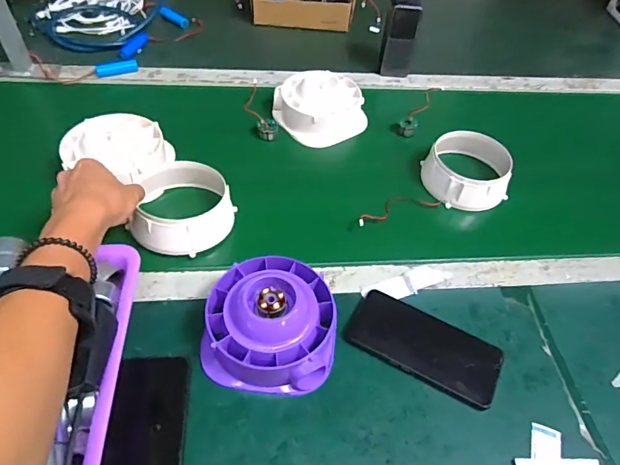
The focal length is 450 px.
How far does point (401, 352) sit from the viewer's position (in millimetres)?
488

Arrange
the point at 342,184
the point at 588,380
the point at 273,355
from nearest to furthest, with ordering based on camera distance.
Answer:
1. the point at 273,355
2. the point at 588,380
3. the point at 342,184

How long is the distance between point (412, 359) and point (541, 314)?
0.177m

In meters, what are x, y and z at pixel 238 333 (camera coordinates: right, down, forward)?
(-0.069, 0.098, 0.440)

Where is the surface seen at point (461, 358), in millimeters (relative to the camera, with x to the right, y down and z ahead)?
(164, 136, 482)

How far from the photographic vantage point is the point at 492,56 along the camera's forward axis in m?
1.268

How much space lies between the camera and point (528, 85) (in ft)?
2.858

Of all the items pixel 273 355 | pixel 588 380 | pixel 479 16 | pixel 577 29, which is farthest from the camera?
pixel 479 16

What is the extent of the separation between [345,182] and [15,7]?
2.302ft

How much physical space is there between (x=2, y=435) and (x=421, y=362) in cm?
37.0

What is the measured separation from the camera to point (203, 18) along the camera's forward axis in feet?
3.042

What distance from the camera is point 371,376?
0.468 m

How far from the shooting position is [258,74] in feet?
2.699

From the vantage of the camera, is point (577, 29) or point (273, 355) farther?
point (577, 29)

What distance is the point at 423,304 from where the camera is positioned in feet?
1.717

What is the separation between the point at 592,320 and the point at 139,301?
52.9cm

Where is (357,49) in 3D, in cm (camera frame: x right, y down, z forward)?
(9.7, -37.3, 91.6)

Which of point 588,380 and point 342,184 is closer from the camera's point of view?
point 588,380

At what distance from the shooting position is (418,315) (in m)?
0.514

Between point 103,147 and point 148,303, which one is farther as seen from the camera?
point 103,147

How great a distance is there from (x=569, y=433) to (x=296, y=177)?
534mm

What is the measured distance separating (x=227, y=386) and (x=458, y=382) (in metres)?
0.236

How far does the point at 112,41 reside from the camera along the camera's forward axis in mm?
838
